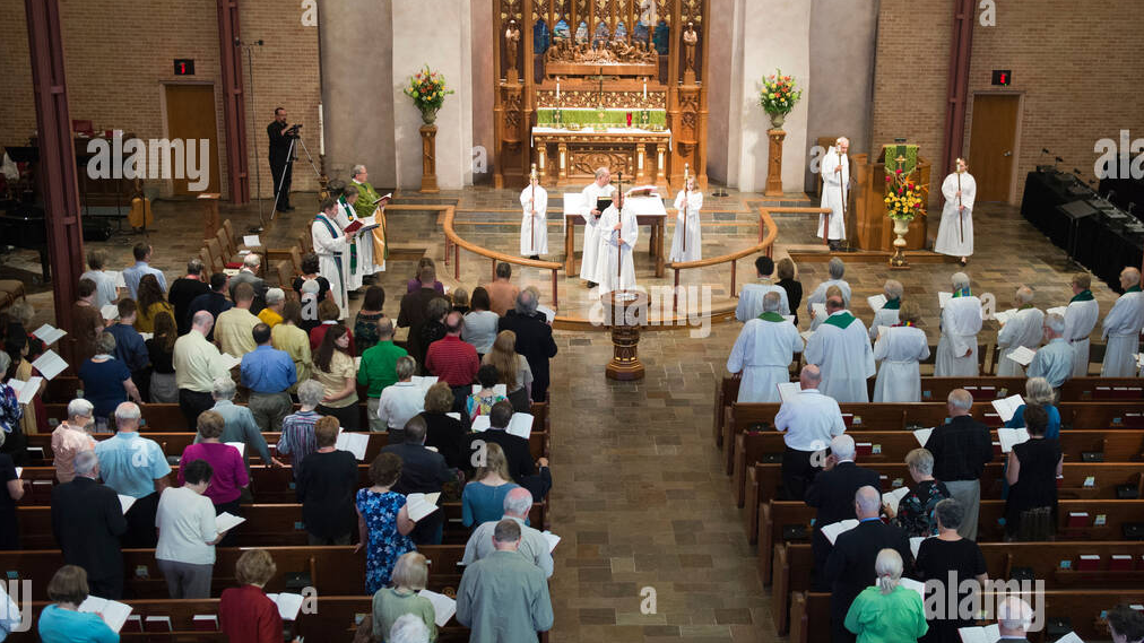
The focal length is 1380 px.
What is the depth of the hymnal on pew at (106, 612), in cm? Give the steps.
Endpoints: (86, 597), (126, 621)
Physical size ~ 24.5 cm
Size in the image = sqrt((126 - 86)**2 + (621 - 597)**2) = 47 px
Distance = focal length * physical size / size in the image = 1380 * 24.5 / 47 = 719.4 cm
